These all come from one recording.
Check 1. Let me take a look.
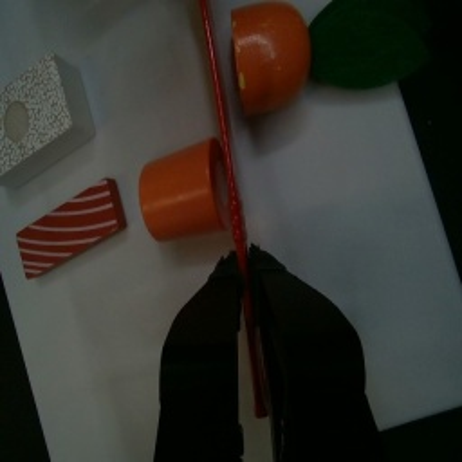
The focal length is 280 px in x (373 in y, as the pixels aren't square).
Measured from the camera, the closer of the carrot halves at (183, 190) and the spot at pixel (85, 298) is the carrot halves at (183, 190).
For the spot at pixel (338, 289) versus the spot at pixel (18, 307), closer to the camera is the spot at pixel (338, 289).
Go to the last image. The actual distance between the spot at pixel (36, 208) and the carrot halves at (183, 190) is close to 12.4 cm.
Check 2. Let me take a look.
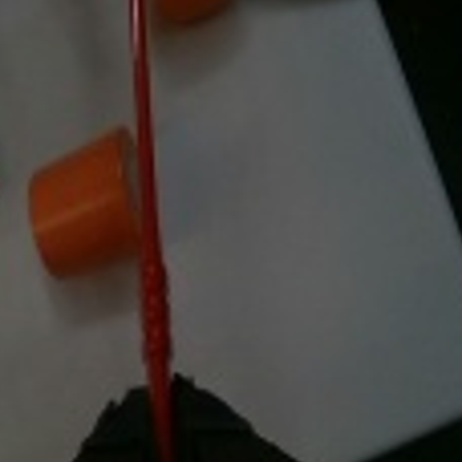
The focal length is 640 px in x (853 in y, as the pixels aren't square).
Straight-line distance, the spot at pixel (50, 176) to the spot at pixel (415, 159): 13.5 cm.
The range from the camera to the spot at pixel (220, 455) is 10.1 cm.
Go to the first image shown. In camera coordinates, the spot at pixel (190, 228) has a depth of 14.1 cm.
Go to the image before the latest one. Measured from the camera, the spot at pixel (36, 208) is 19.2 cm away.
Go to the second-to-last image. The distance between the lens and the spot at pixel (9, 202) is 19.7 cm.
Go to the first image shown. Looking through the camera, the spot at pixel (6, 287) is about 19.7 cm away.
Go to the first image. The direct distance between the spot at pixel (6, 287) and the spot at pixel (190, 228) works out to 15.2 cm.
